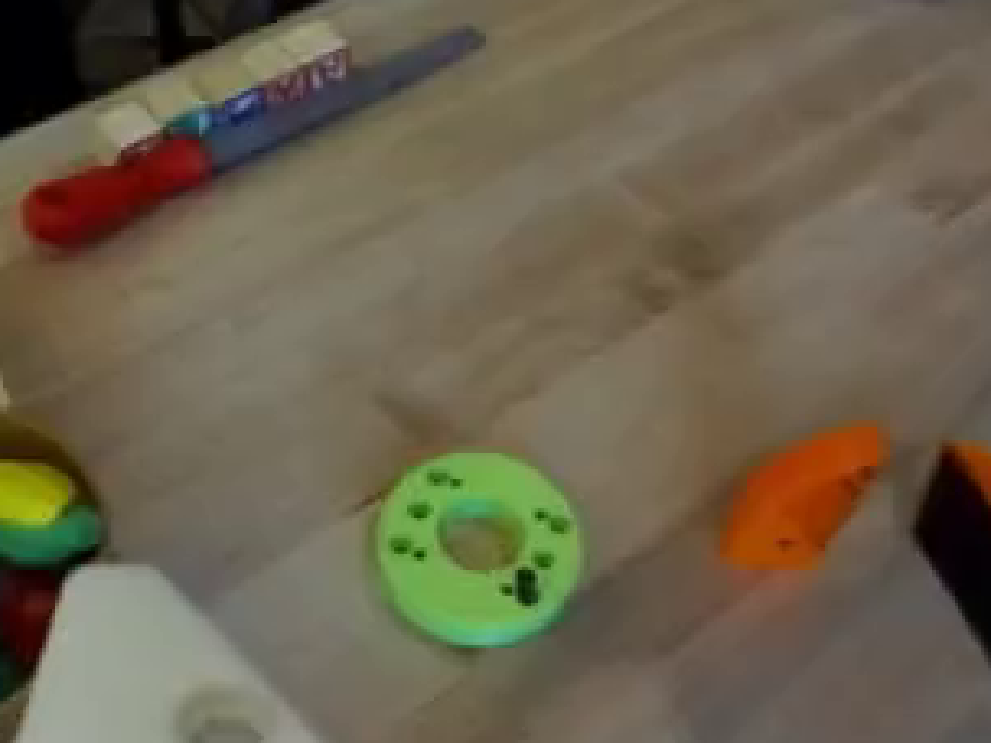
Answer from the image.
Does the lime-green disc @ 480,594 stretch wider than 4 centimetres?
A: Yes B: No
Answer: A
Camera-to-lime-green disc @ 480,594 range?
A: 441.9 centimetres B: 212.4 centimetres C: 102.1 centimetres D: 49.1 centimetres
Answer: D
